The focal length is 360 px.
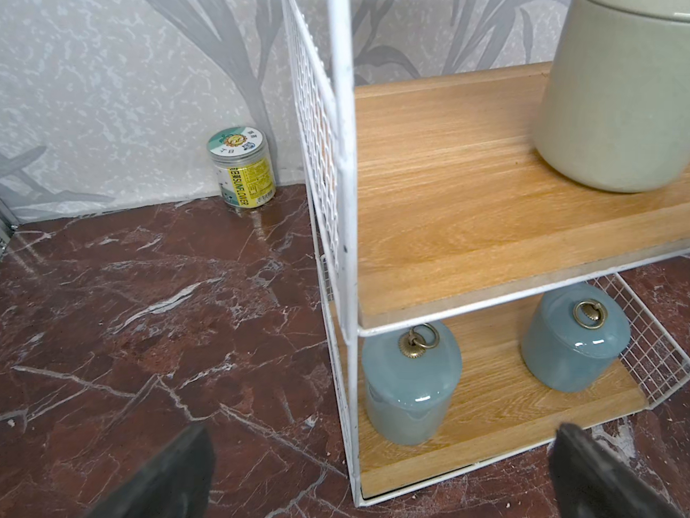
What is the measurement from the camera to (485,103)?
23.3cm

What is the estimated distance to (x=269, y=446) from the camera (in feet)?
1.137

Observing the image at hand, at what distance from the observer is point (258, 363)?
40.0 cm

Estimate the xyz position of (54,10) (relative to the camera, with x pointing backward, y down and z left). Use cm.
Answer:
(-42.6, -26.3, 32.5)

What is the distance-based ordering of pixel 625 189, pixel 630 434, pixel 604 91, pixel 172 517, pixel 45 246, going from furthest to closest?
pixel 45 246, pixel 630 434, pixel 625 189, pixel 604 91, pixel 172 517

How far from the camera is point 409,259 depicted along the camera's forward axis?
15.1 centimetres

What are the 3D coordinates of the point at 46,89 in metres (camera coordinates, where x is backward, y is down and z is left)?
(-0.479, -0.200, 0.370)

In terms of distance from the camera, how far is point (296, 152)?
0.603 metres

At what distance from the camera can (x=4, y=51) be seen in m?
0.444

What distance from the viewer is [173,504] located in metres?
0.087

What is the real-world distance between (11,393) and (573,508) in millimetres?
500

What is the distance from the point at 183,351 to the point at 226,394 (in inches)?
2.89

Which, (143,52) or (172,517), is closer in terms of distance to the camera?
(172,517)

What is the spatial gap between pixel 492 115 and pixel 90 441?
16.98 inches

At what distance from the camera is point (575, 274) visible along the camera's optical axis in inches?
5.75

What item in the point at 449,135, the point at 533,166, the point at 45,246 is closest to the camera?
the point at 533,166

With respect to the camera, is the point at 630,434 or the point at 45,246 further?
the point at 45,246

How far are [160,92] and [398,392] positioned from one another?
18.96 inches

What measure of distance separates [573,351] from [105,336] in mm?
482

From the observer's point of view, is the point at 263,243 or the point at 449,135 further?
the point at 263,243

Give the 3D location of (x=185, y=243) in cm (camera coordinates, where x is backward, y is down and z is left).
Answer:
(-52.2, -2.2, 21.8)

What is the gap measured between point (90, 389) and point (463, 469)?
0.371 metres

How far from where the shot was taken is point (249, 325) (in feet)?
1.411
